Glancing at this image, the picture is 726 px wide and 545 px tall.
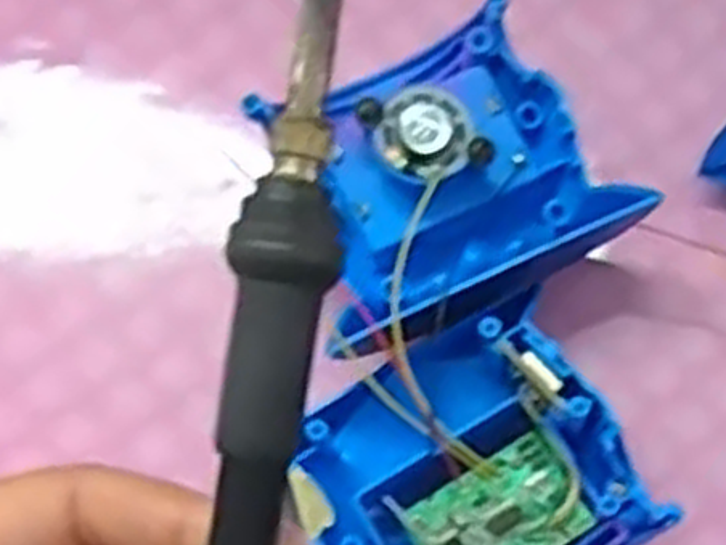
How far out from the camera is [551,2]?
38.7 cm

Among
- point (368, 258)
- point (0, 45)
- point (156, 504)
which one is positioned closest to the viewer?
point (156, 504)

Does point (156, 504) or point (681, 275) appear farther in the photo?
point (681, 275)

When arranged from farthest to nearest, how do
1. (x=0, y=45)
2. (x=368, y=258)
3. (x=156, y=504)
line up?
(x=0, y=45) > (x=368, y=258) > (x=156, y=504)

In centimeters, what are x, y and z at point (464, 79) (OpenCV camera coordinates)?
(3.0, -5.5, 35.2)

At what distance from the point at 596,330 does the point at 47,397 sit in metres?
0.158

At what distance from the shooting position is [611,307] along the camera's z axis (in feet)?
1.159

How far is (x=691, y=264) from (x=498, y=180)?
6.5cm

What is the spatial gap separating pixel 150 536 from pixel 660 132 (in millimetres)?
201

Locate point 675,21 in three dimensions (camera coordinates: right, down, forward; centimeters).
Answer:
(9.9, -8.0, 38.2)

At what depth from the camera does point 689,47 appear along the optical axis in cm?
37.8

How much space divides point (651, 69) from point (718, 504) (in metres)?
0.136

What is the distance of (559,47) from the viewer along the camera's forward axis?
38.0 cm

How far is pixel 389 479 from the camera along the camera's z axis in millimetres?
316

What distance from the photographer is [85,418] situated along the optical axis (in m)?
0.353

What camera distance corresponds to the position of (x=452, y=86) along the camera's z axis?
1.146 ft

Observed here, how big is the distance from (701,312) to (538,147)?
68 millimetres

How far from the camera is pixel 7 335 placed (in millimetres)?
365

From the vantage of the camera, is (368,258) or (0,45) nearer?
(368,258)

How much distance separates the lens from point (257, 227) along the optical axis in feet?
0.795

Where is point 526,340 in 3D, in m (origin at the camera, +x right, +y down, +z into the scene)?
(0.043, 0.018, 0.317)

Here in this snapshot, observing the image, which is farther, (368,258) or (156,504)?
(368,258)

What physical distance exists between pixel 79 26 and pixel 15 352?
0.354ft
